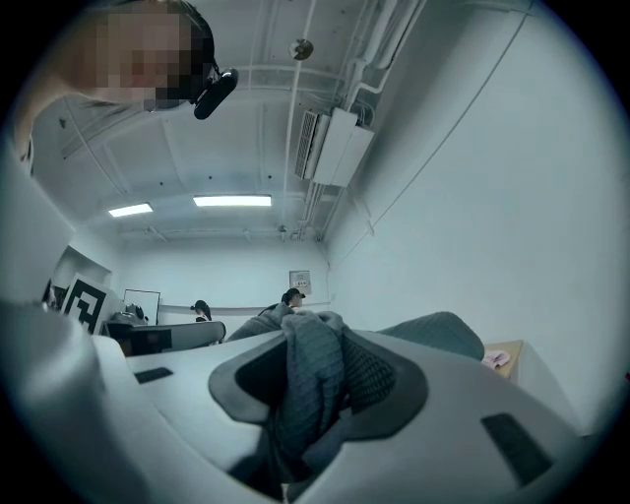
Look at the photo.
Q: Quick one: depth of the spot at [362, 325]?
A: 2.04 m
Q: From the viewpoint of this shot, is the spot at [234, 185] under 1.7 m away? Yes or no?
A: no
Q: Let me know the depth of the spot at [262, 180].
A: 2.44 m
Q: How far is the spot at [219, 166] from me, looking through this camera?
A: 2.04 m
